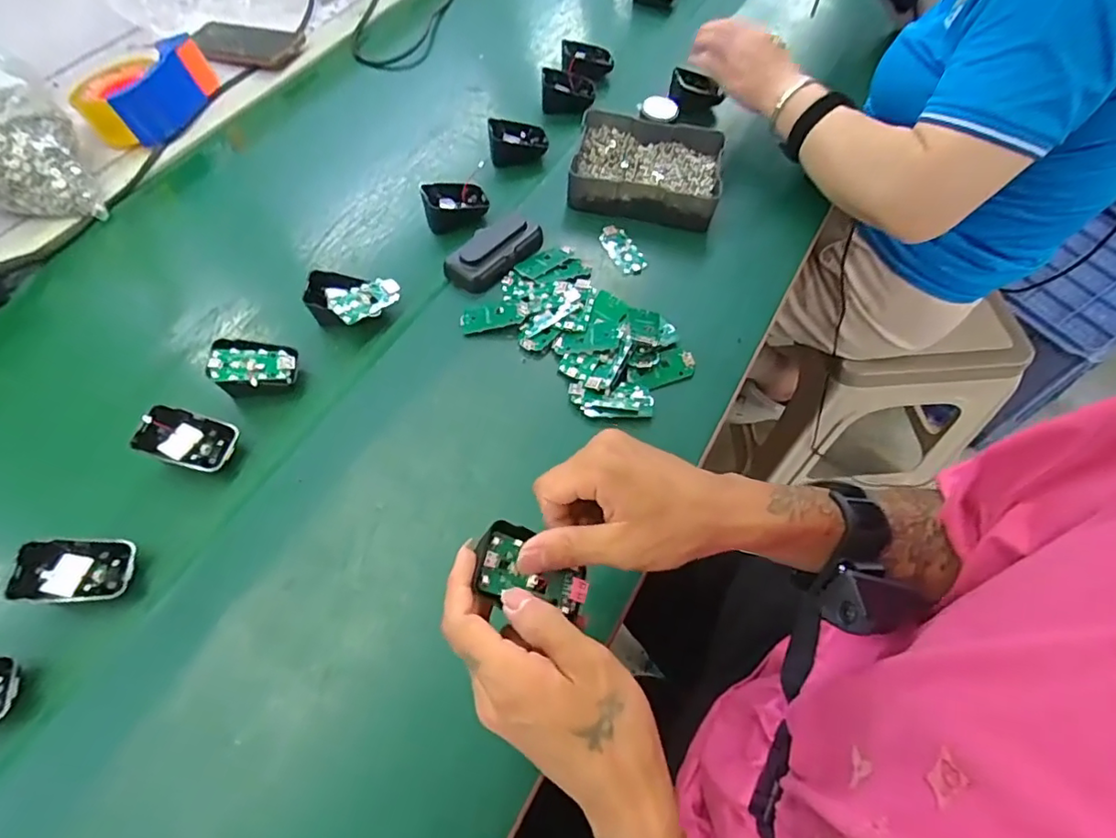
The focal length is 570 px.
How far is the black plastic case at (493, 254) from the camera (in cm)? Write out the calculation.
Edge pixels: (453, 284), (533, 222)
Real span ≈ 10.3 cm
Span in pixels = √((533 - 453)² + (284 - 222)²) = 101 px
Distance = focal length · real span / span in pixels = 570 · 10.3 / 101 = 58.1 cm
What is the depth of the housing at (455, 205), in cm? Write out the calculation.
Edge pixels: (423, 205), (489, 205)
Real span ≈ 7.2 cm
Span in pixels = 489 - 423 = 66 px
Distance = focal length · real span / span in pixels = 570 · 7.2 / 66 = 62.2 cm
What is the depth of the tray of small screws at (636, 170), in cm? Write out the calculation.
Edge pixels: (572, 157), (722, 184)
Real span ≈ 16.8 cm
Span in pixels = √((722 - 572)² + (184 - 157)²) = 152 px
Distance = focal length · real span / span in pixels = 570 · 16.8 / 152 = 63.0 cm
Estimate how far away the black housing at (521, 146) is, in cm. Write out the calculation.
Edge pixels: (489, 142), (548, 142)
Real span ≈ 6.9 cm
Span in pixels = 548 - 489 = 59 px
Distance = focal length · real span / span in pixels = 570 · 6.9 / 59 = 66.7 cm
